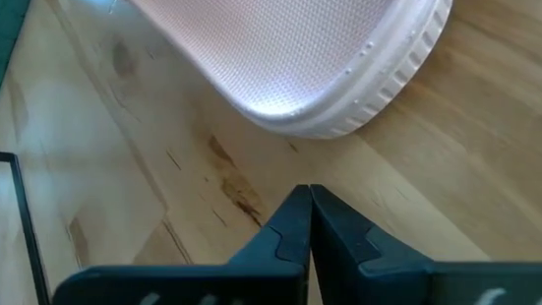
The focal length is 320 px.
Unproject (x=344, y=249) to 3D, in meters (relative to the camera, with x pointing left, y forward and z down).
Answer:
(-0.015, 0.067, 0.020)

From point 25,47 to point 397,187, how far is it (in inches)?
14.29

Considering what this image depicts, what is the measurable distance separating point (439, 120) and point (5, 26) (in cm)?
39.3

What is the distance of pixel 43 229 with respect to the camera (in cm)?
24.3

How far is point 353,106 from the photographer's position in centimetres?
8.3

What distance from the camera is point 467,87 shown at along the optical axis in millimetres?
88

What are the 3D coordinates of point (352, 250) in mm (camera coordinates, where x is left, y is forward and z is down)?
(-16, 64, 20)

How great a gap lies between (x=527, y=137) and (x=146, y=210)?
6.46 inches

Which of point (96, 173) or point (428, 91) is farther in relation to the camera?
point (96, 173)

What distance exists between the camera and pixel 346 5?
0.280 ft

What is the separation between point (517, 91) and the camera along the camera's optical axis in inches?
3.19

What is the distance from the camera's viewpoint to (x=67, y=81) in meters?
0.244

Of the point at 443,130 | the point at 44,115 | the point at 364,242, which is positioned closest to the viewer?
the point at 364,242

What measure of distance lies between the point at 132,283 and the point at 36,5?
0.366m

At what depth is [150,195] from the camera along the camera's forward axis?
0.559 feet

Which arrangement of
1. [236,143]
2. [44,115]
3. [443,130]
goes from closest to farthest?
[443,130] < [236,143] < [44,115]

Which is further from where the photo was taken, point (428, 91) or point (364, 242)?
point (428, 91)

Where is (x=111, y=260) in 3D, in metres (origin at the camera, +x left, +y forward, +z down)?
(0.091, 0.185, 0.061)

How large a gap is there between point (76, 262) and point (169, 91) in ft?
0.430

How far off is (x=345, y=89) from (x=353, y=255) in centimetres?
4.0

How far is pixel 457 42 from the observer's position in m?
0.090

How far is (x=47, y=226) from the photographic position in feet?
0.787

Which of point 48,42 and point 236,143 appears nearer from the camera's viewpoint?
point 236,143
